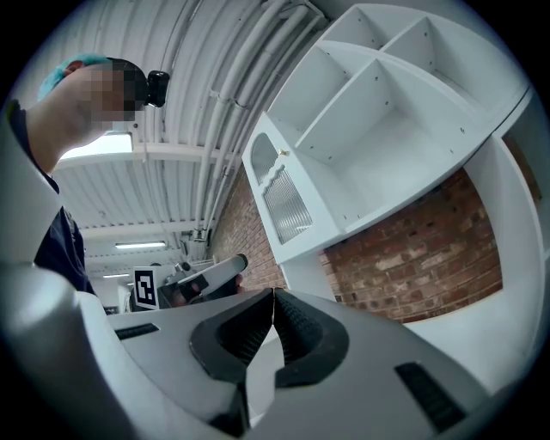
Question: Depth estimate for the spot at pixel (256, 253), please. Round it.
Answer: About 51 in from the camera.

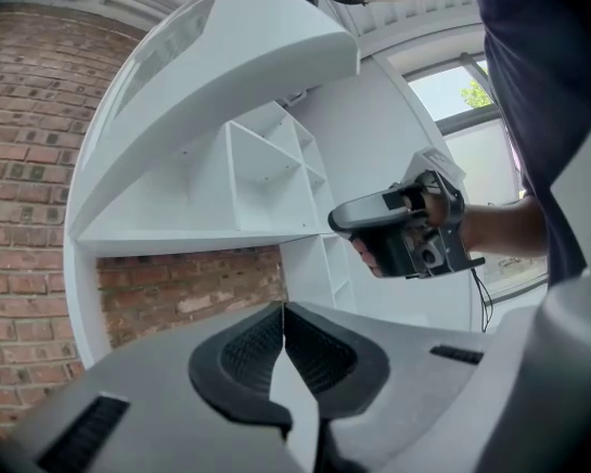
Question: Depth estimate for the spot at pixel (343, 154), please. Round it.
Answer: About 46 in from the camera.

